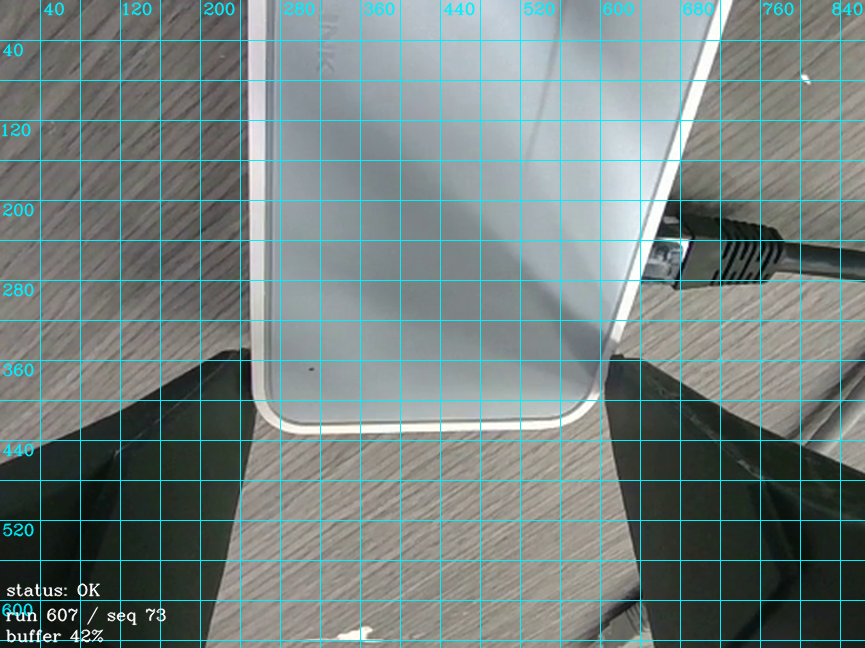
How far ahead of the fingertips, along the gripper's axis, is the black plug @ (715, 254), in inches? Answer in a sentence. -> Depth-wise, along the approach, the black plug @ (715, 254) lies in front of the fingers by 0.6 inches.
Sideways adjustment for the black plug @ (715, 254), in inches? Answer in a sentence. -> Relative to the jaws, the side-to-side position of the black plug @ (715, 254) is 2.2 inches right.
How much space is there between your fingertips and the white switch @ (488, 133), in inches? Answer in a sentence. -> The white switch @ (488, 133) lies roughly 2.1 inches from the fingertips.
